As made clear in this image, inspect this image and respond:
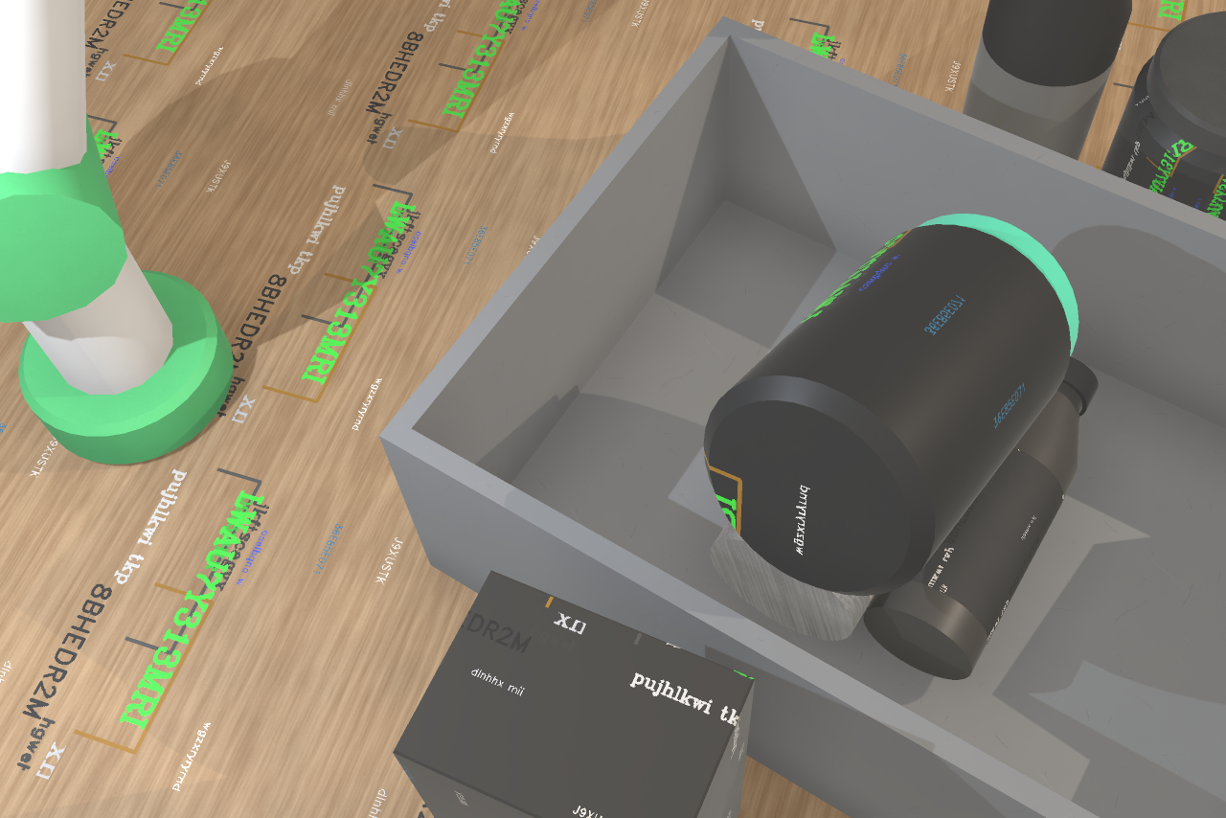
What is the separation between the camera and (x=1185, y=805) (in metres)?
0.55

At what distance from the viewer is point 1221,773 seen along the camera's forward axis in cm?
55.6

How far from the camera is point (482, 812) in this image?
0.44 meters

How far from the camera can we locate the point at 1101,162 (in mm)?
726

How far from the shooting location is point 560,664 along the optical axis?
42.8cm

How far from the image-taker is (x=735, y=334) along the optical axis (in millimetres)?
677

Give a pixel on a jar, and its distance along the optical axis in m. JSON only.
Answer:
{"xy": [893, 404], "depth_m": 0.440}

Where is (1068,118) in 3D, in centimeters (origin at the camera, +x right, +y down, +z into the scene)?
(20.8, -13.2, 62.1)

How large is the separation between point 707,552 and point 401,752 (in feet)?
0.76

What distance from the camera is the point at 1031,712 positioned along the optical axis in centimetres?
57.3

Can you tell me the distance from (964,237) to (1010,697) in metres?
0.20

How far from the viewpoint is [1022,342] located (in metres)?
0.49

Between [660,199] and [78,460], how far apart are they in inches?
12.17

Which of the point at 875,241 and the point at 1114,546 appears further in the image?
the point at 875,241

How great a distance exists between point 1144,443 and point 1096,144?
0.19 m

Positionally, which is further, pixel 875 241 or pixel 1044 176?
pixel 875 241

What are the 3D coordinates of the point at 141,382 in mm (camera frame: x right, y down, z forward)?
(-222, -12, 640)

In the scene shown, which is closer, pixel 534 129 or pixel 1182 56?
pixel 1182 56
